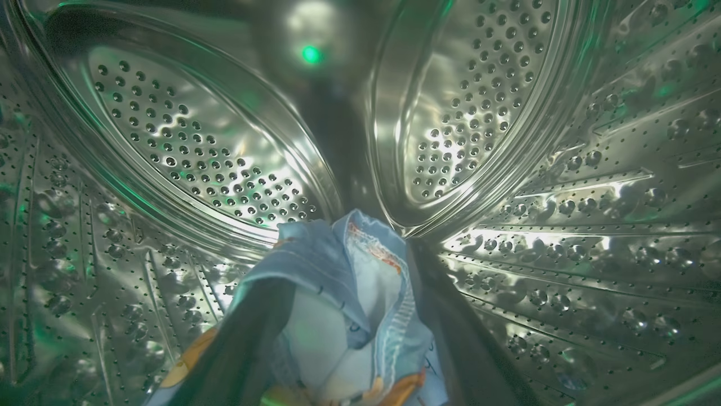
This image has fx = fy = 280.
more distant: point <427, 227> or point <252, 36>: Point <427, 227>
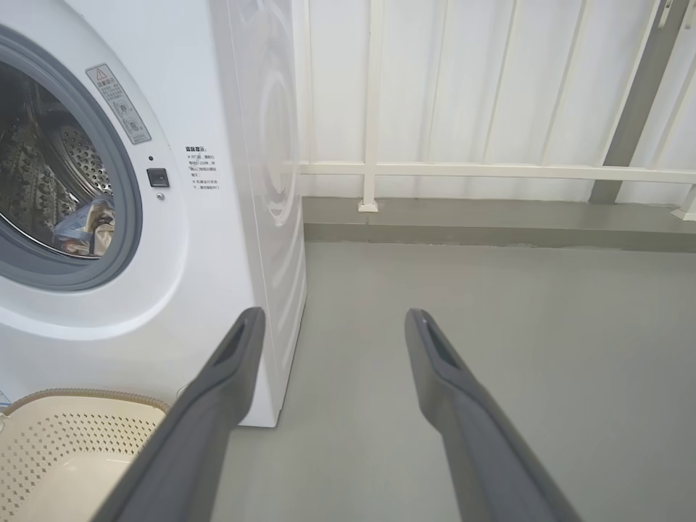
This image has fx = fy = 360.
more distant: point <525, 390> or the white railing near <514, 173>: The white railing near <514, 173>
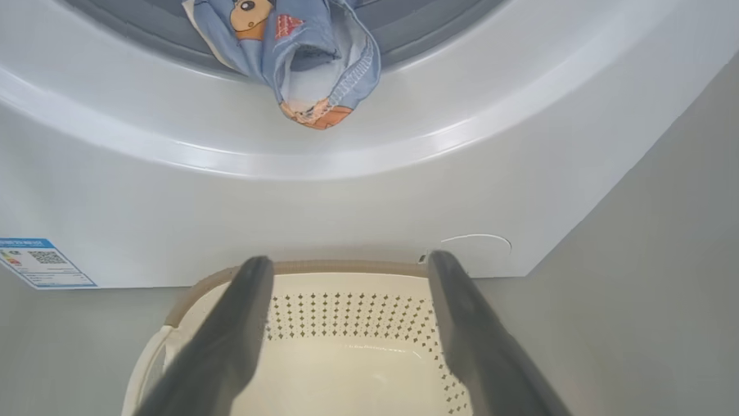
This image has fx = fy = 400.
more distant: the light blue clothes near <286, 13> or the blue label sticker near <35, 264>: The blue label sticker
